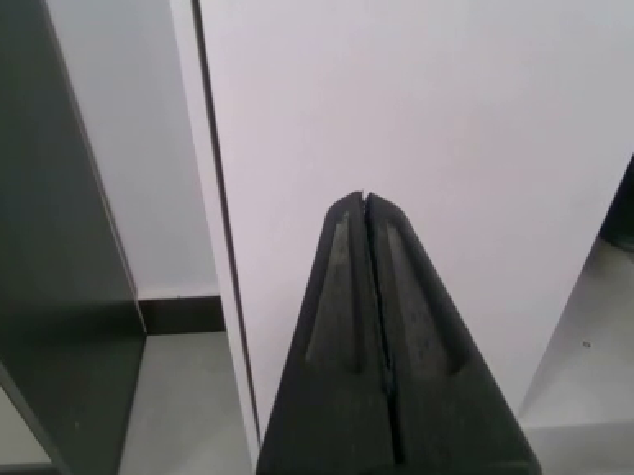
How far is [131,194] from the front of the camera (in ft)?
1.895

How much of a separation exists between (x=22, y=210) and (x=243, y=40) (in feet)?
0.864

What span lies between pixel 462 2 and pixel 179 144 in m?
0.377

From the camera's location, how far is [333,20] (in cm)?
22.4

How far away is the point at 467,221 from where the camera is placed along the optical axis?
1.004 ft

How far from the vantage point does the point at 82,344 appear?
0.499 m

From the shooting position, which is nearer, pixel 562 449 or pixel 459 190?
pixel 459 190

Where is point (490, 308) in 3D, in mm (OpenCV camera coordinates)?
(117, 48, 362)

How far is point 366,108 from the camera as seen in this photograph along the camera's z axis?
9.90 inches

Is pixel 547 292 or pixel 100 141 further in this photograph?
pixel 100 141

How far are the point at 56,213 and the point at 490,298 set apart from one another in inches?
13.99

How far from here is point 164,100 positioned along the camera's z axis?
0.511 meters

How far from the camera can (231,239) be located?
0.966 ft

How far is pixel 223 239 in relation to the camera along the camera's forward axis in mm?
290

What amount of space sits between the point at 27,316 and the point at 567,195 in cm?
38.0

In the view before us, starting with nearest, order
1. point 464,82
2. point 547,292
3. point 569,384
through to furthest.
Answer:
1. point 464,82
2. point 547,292
3. point 569,384

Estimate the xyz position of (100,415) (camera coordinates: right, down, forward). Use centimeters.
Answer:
(-21.5, 17.7, 53.6)

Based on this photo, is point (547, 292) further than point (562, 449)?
No

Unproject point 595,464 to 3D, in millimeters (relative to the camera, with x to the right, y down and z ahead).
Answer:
(286, 233, 547)

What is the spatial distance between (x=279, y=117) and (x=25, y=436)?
34.5 cm

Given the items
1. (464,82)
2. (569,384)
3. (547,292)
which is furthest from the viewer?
(569,384)

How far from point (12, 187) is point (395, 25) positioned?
0.303 metres

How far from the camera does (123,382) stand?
0.606 m
